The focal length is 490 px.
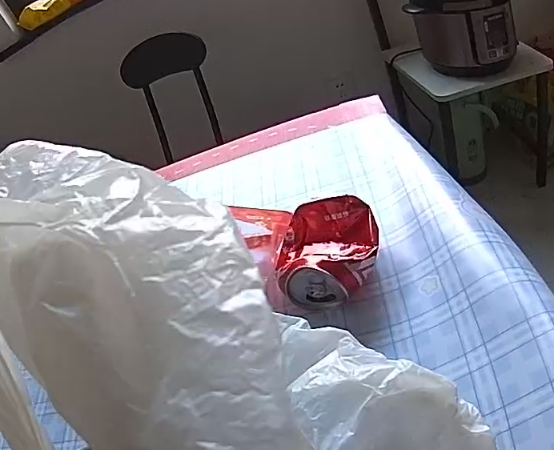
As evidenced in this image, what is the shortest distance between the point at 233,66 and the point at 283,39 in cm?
17.2

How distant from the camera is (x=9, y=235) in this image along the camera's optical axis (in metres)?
0.09

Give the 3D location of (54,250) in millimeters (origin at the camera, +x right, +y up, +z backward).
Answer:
(-38, -4, -80)

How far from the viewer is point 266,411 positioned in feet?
0.23

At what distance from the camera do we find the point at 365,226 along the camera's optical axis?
1.377 ft

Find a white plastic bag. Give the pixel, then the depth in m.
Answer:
[136, 287], 0.077 m

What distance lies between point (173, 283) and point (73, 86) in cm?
144.2

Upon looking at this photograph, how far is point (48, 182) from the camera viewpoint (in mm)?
98

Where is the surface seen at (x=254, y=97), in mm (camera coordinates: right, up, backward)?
(-61, 398, -1501)

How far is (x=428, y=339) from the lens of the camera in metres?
0.35

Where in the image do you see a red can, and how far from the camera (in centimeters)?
(328, 251), 40.2 centimeters

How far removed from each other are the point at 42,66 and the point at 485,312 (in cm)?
135.8

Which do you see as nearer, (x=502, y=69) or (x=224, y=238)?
(x=224, y=238)

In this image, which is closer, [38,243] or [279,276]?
[38,243]

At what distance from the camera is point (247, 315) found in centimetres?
7.9

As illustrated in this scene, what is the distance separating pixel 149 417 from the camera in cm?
7.0

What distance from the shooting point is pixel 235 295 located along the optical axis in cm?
8.1

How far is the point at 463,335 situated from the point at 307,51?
1.27m

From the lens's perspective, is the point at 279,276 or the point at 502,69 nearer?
the point at 279,276
